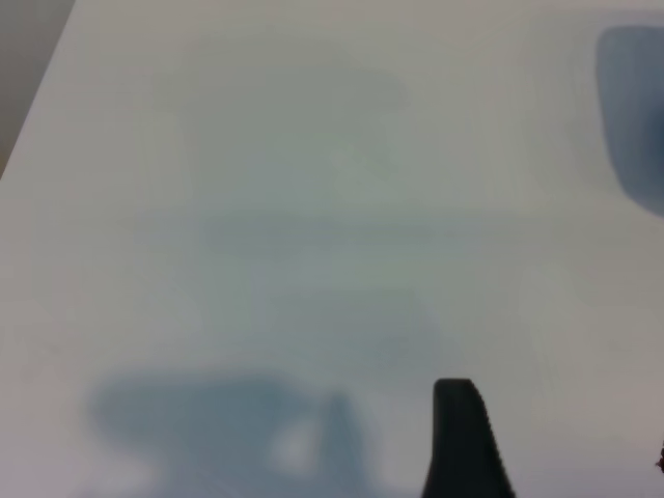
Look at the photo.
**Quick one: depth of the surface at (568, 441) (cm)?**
24.4 centimetres

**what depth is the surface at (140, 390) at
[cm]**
24.8 centimetres

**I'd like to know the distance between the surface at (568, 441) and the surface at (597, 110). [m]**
0.204 metres

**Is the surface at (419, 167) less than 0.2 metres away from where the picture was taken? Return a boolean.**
false

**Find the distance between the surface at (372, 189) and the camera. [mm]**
304 millimetres

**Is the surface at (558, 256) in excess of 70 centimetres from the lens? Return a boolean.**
false

